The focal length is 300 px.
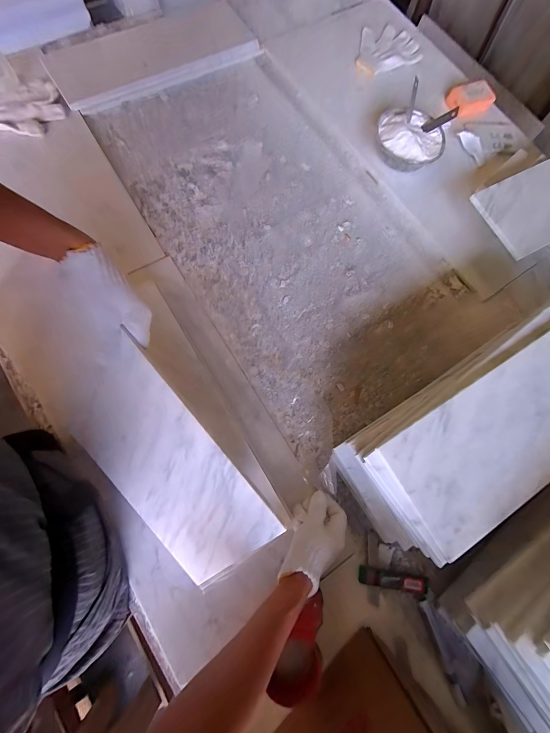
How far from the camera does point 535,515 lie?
454 millimetres

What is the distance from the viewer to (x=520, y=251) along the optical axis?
0.569 meters

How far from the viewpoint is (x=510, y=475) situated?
387 mm

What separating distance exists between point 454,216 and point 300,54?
0.585 meters

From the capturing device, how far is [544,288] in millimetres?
639

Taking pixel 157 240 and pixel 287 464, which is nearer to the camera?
pixel 287 464

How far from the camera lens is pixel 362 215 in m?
0.646

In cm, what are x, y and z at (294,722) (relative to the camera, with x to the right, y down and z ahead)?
(2.5, 46.9, 39.6)

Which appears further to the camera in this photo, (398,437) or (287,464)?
(287,464)

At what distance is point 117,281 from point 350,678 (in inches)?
22.31

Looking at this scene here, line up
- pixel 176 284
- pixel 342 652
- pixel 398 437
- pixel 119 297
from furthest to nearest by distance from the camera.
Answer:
pixel 176 284 > pixel 342 652 > pixel 398 437 > pixel 119 297

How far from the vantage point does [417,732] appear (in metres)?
0.288

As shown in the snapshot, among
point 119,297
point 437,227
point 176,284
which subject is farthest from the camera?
point 437,227

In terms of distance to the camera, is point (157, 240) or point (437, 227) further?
point (437, 227)

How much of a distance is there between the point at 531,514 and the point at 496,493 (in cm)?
15.3

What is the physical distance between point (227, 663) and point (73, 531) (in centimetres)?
21.7

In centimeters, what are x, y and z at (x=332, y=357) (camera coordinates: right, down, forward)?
(10.8, -1.7, 56.3)

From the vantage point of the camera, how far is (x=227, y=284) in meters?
0.582

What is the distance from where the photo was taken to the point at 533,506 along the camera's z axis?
0.469 metres

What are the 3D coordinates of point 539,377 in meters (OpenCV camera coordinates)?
(0.374, 0.016, 0.425)

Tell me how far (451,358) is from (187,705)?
61.2 cm

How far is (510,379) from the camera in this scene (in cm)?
41.8

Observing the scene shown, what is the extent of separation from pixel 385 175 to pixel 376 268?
0.234 meters
